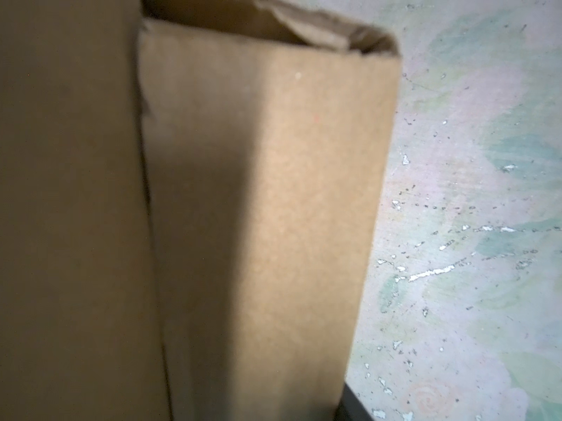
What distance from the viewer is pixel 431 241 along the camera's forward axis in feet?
0.658

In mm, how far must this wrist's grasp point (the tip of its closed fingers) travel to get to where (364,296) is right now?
152

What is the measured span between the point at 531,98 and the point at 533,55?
0.023 meters

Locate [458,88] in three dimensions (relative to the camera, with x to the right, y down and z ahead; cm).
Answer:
(11.8, -7.6, 18.0)

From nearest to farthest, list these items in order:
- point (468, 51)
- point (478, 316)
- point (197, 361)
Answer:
point (197, 361) → point (468, 51) → point (478, 316)

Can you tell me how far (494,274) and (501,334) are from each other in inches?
1.95

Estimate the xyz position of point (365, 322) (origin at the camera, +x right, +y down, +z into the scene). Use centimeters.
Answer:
(7.5, 9.7, 22.1)

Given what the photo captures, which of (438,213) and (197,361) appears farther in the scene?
(438,213)

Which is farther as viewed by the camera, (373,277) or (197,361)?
(373,277)

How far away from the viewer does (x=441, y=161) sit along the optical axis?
0.622 feet

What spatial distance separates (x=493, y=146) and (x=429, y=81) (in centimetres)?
6.1

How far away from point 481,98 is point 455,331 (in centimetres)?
16.7

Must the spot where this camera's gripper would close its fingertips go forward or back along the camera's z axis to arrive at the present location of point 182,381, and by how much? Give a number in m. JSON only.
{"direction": "back", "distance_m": 0.036}

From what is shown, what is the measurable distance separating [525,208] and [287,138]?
216mm

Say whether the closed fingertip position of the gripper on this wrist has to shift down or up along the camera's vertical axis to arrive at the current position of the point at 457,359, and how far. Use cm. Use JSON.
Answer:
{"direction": "down", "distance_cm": 6.4}

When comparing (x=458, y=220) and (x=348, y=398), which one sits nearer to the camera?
(x=348, y=398)

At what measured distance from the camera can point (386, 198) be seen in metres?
0.200

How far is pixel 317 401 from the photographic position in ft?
0.211

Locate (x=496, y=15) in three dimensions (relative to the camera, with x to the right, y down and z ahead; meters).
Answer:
(0.130, -0.112, 0.171)

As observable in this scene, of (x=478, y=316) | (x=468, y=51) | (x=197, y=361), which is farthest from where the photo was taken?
(x=478, y=316)

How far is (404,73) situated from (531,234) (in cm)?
13.9

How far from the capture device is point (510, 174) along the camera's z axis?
0.607ft

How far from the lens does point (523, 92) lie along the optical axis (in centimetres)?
17.6

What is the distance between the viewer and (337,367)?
0.065m

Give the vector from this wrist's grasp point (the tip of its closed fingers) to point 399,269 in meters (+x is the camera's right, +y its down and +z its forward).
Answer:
(0.108, -0.009, 0.117)

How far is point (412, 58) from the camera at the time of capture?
18.1 centimetres

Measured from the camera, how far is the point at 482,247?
0.642 feet
